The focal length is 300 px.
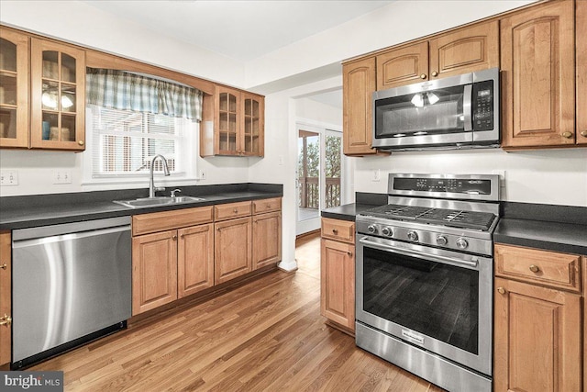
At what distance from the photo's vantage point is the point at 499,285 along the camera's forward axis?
5.22 feet

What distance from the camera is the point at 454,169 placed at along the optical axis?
91.3 inches

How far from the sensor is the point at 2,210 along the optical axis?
7.30 feet

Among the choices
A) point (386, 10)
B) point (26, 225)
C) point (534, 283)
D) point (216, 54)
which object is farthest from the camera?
point (216, 54)

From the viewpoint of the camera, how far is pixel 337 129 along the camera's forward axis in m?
5.95

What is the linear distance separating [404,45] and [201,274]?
105 inches

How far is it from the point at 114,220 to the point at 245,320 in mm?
1316

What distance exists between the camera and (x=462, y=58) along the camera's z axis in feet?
6.73

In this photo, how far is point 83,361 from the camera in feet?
6.56

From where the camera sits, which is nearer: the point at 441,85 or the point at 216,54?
the point at 441,85

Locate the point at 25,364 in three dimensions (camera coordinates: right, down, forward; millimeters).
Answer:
(-1734, 1085, 1943)

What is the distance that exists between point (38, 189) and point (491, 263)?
3.24 metres

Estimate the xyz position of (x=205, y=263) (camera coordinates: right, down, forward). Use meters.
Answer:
(-0.86, 0.67, 2.96)

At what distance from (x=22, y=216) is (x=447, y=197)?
297 cm

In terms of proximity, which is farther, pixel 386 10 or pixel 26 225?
pixel 386 10

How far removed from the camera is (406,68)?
90.9 inches

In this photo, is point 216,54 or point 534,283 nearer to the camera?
point 534,283

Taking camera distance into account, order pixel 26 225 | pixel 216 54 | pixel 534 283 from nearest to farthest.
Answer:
pixel 534 283 → pixel 26 225 → pixel 216 54

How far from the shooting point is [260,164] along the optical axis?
4059mm

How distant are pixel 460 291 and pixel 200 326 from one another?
195 cm

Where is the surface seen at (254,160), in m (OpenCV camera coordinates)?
(-0.53, -0.49, 4.12)

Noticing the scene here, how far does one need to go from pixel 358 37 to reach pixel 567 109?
1.59 m

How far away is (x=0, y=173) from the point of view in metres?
2.25
